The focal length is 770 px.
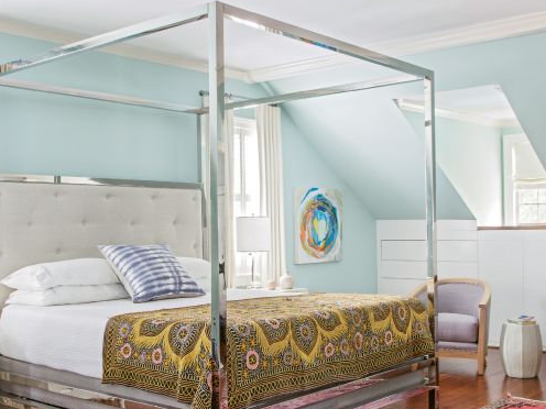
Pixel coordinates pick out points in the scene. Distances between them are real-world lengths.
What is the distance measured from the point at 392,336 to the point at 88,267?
6.50ft

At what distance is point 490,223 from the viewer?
28.4 ft

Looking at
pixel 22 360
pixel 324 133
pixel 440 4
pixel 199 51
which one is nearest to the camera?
pixel 22 360

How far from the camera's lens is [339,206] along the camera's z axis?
8139mm

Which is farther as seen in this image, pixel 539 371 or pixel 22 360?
pixel 539 371

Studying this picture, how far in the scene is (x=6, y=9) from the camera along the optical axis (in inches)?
194

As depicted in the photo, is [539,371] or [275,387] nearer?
[275,387]

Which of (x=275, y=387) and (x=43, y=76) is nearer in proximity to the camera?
(x=275, y=387)

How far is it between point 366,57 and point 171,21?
1382 millimetres

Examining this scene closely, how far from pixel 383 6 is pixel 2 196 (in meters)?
2.81

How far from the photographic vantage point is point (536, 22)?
218 inches

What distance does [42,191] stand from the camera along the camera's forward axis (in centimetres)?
519

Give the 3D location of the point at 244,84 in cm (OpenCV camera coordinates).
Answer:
(-26, -113, 722)

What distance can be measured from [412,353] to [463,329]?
5.75 ft

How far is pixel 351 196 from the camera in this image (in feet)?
27.4

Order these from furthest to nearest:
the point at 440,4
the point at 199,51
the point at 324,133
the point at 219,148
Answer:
the point at 324,133 > the point at 199,51 > the point at 440,4 > the point at 219,148

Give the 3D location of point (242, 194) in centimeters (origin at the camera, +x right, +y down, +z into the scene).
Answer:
(-28, -10, 705)

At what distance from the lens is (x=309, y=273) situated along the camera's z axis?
770 centimetres

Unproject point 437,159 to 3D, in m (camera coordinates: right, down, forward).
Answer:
(1.64, -0.44, 7.72)

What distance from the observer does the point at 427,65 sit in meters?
6.47

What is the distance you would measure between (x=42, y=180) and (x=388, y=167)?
379cm

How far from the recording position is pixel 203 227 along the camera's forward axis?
6311 millimetres

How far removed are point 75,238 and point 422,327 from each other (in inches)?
96.4
